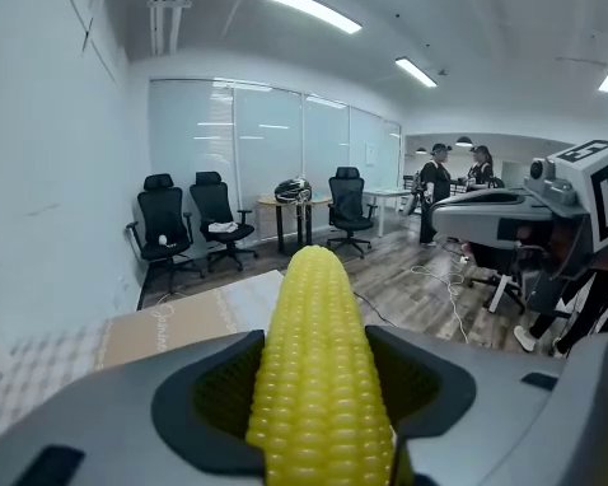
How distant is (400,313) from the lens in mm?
1413

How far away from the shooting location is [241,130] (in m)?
2.275

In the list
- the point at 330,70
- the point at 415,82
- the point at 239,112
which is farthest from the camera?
the point at 415,82

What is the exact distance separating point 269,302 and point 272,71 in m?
3.105

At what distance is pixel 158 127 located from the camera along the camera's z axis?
1.716 metres

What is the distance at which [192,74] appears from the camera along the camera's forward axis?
167.4cm

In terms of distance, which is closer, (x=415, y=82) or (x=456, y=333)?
(x=456, y=333)

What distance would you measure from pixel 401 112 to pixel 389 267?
13.824 feet

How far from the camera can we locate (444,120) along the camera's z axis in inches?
134.45

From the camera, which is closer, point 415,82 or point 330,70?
point 330,70

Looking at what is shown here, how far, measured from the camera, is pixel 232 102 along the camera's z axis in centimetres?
208.0

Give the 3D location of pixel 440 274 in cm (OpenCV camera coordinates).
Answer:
(154.8, 36.1, 189.8)

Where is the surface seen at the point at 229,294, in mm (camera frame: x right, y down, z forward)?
(-208, 144, 513)

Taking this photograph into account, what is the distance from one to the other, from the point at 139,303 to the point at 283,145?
2.644m

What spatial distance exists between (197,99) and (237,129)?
616 millimetres

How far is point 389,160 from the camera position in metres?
4.186

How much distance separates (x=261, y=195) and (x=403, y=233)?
8.382 feet

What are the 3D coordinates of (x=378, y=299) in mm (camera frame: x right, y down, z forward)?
(658, 506, 1612)

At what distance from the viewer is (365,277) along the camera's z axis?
1963 mm

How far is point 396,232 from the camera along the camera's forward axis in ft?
11.056

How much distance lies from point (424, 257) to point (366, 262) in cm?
83.8

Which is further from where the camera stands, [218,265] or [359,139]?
[359,139]

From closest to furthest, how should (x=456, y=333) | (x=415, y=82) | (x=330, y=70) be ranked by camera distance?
(x=456, y=333), (x=330, y=70), (x=415, y=82)
